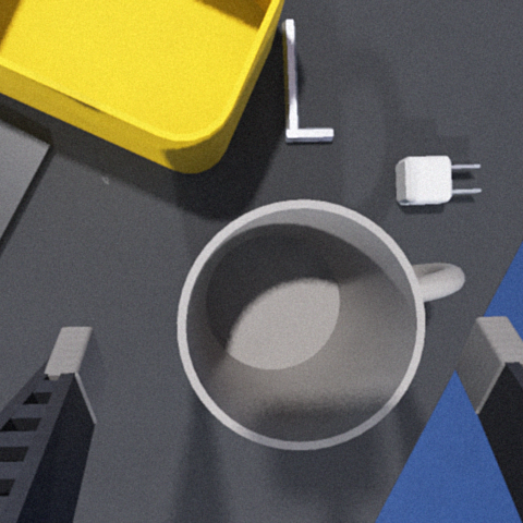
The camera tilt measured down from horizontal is 84 degrees.
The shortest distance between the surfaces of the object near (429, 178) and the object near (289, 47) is 37 mm.
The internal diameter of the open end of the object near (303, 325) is 81 mm.
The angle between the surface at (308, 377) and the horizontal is 82 degrees.
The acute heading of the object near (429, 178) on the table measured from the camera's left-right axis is 2 degrees.
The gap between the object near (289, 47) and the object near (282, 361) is 46 mm.
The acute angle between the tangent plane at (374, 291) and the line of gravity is 3 degrees.
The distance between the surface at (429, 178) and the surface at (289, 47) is 98 mm.
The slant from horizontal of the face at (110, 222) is 0 degrees.
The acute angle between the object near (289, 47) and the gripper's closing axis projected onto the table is 89 degrees.
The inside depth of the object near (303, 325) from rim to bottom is 77 mm.
